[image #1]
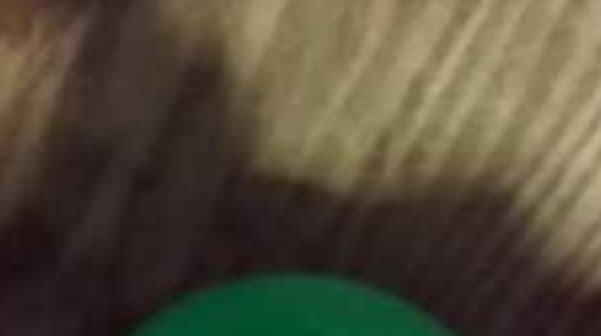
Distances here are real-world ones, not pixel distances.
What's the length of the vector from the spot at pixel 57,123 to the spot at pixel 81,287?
Roughly 30 mm.
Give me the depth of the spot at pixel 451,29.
About 128 mm from the camera.
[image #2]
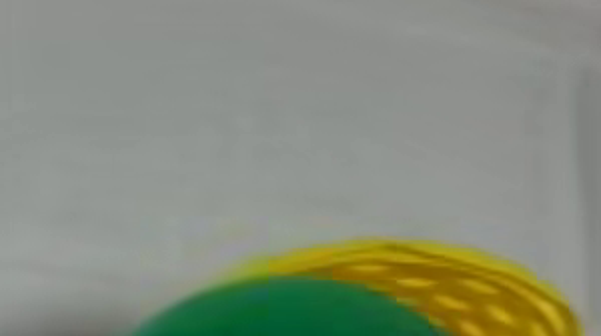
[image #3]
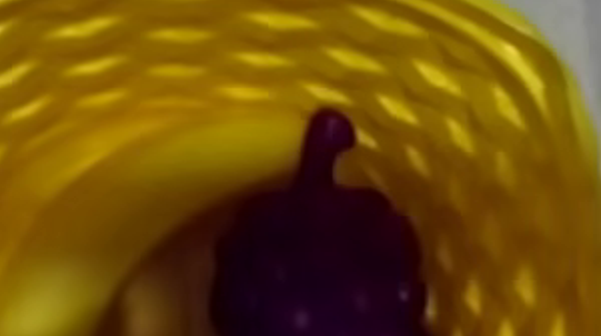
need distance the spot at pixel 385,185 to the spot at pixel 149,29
Straight line: 85 mm.
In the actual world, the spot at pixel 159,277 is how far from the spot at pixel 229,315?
Close to 27 mm.
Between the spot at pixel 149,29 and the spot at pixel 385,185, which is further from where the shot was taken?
The spot at pixel 385,185 is the more distant one.
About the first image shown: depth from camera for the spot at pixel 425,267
The camera is 138 mm from the spot at pixel 425,267.
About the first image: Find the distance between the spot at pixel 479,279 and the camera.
The spot at pixel 479,279 sits about 139 mm away.
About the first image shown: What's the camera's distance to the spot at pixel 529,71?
Somewhere near 130 mm.
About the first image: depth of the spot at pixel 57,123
I'd estimate 130 mm.
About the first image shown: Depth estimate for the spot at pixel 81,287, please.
Around 137 mm.
